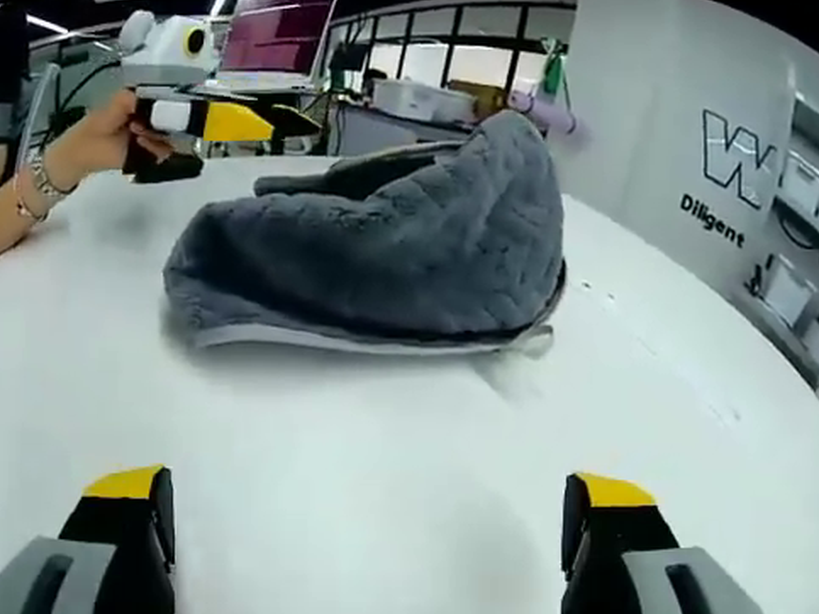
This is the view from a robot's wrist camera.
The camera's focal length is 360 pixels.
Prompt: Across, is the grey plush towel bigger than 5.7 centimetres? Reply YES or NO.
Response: YES

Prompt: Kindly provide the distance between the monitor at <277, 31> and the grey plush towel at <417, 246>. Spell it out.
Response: seventy-three centimetres

